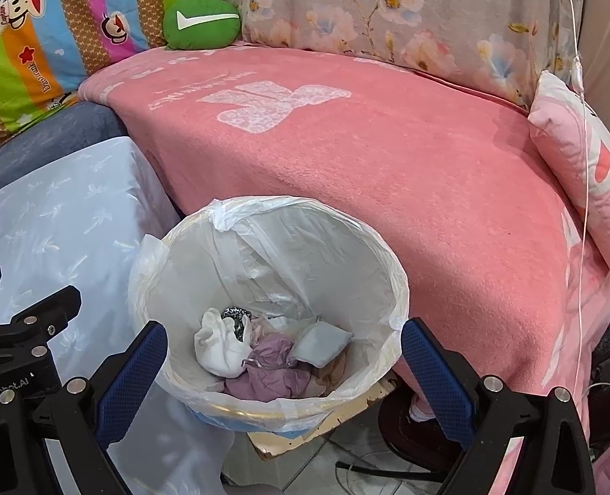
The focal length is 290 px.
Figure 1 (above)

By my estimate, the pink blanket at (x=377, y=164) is 35 cm from the camera.
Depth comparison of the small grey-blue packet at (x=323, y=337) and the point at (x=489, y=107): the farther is the point at (x=489, y=107).
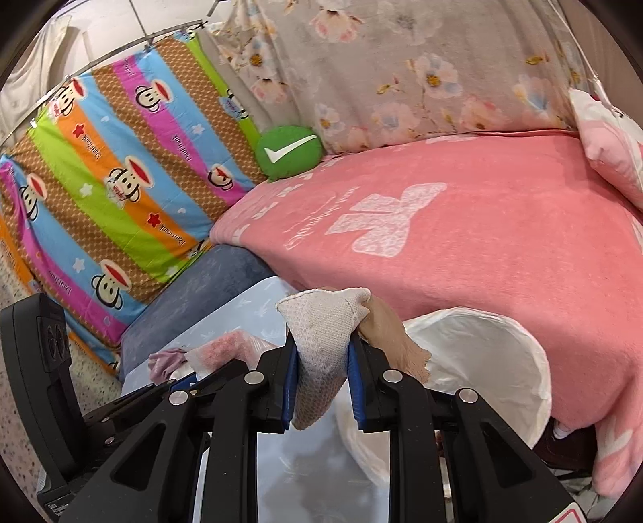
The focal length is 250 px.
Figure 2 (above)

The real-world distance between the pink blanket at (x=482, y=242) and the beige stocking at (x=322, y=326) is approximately 35 cm.
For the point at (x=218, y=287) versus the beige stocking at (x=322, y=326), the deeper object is the point at (x=218, y=287).
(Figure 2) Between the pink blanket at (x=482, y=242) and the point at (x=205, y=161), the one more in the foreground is the pink blanket at (x=482, y=242).
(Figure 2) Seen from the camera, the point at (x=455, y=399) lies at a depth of 6 cm.
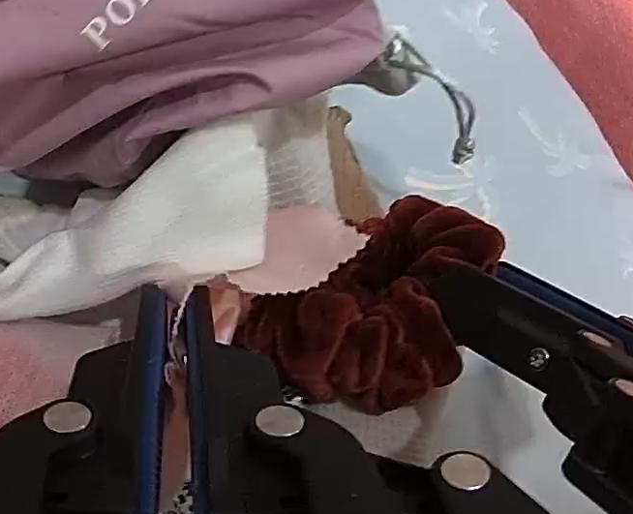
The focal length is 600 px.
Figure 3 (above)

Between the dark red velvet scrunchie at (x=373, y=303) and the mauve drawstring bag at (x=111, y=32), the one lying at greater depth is the dark red velvet scrunchie.
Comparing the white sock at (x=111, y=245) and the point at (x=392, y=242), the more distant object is the point at (x=392, y=242).
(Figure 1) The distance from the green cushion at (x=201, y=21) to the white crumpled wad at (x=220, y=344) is 125 cm.
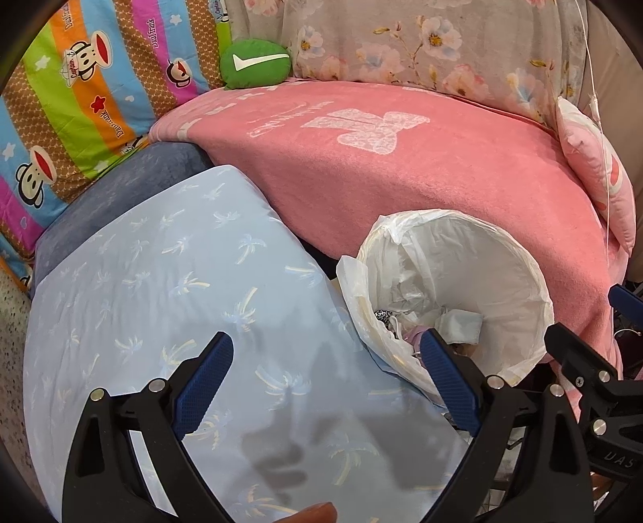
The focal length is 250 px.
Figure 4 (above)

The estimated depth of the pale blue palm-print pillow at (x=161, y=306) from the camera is 25 cm.
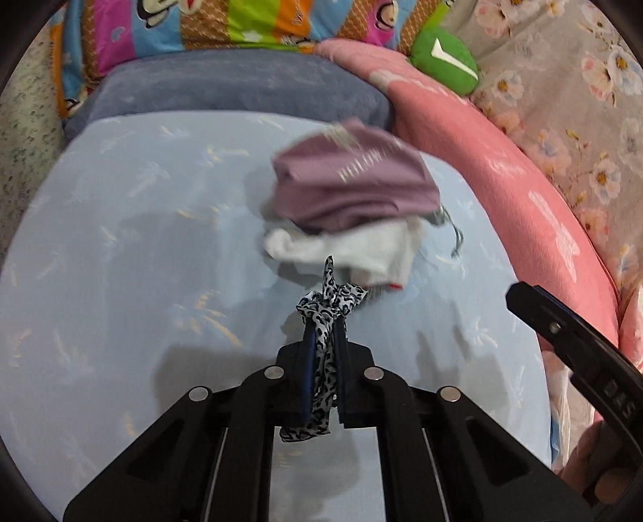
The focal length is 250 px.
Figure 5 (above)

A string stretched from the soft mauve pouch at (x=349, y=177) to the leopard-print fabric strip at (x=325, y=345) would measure 10 cm.
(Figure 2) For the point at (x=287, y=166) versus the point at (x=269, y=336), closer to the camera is the point at (x=269, y=336).
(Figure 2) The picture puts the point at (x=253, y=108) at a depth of 110 cm.
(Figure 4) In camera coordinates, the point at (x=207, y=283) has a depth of 27 cm.
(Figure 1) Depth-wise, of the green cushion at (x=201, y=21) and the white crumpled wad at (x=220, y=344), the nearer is the white crumpled wad.
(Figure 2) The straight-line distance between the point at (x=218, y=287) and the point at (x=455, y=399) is 87 cm.
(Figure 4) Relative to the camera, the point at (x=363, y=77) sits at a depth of 82 cm.
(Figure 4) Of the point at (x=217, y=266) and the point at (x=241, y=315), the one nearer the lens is the point at (x=241, y=315).
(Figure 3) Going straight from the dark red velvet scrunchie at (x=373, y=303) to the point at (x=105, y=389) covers 8 cm.
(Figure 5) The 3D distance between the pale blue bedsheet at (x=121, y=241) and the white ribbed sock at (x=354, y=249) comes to 19 cm.
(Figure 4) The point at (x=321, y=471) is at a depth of 15 cm.
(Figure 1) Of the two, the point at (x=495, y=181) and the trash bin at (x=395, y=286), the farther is the point at (x=495, y=181).
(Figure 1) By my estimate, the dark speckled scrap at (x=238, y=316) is 42 cm from the camera.
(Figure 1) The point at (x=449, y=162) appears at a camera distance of 37 cm.
